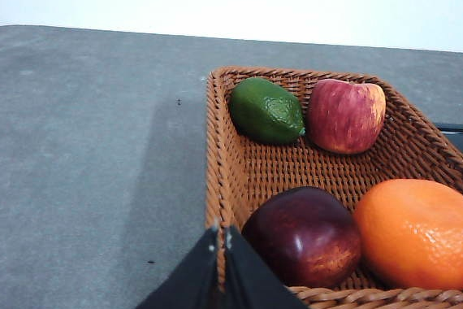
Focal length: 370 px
The span of the red-yellow apple @ (345, 115) from edge to edge is 6.8 cm.
Looking through the camera, the red-yellow apple @ (345, 115) is about 32.9 cm away.
The basket @ (248, 171) sits 33.6 cm from the camera.
